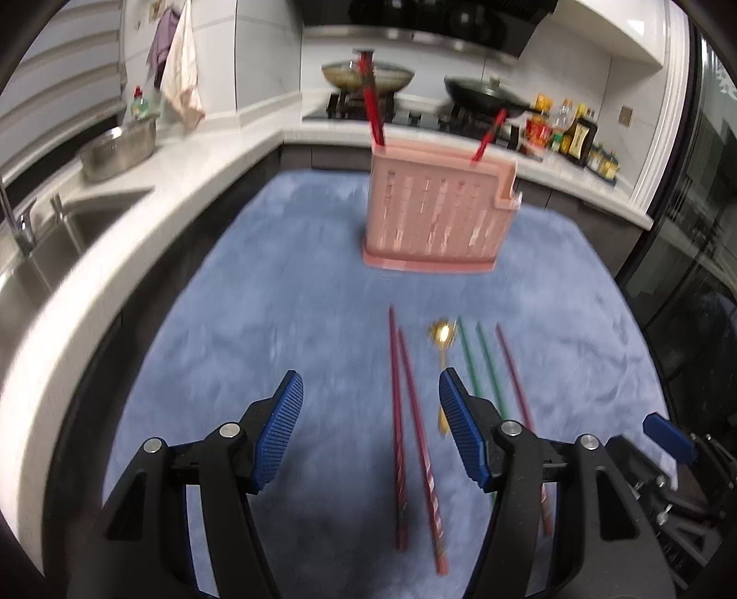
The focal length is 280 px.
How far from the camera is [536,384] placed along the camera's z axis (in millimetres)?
255

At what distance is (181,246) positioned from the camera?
1.213 feet

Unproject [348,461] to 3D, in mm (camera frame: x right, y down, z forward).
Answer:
(-16, 130, 200)

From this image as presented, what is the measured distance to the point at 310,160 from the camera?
27.99 inches

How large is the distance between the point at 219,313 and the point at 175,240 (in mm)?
174

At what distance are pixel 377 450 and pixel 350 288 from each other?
18.4cm

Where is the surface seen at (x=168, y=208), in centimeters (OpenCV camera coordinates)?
(-29.0, -13.0, 31.9)

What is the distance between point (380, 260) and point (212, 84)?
73.4 cm

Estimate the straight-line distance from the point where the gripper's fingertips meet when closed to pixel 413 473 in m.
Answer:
0.129

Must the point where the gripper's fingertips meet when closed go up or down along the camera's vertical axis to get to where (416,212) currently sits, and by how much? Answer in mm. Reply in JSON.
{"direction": "up", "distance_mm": 130}

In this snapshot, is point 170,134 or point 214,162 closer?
point 214,162

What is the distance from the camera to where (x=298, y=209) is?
43.5cm

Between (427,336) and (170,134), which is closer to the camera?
(427,336)

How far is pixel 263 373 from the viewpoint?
0.807 ft

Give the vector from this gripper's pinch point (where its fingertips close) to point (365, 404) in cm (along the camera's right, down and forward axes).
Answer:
(-0.3, 5.7, 10.5)

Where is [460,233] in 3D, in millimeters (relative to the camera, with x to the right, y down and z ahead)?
(110, -79, 322)

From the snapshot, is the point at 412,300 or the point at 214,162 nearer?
the point at 412,300

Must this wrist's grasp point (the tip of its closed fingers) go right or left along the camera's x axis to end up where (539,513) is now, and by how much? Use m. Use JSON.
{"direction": "right", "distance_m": 0.038}

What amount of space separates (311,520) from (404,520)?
0.071 meters

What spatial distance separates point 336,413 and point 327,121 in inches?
30.39

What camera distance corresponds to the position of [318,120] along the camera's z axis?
2.296 ft

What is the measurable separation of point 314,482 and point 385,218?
0.886ft

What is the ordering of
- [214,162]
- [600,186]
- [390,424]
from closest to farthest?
[390,424], [214,162], [600,186]

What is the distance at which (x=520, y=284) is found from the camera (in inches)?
14.14

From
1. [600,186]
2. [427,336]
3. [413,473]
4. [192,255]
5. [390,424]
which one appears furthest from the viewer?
[600,186]

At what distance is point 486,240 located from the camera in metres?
0.331

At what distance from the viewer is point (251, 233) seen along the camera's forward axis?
1.263 feet
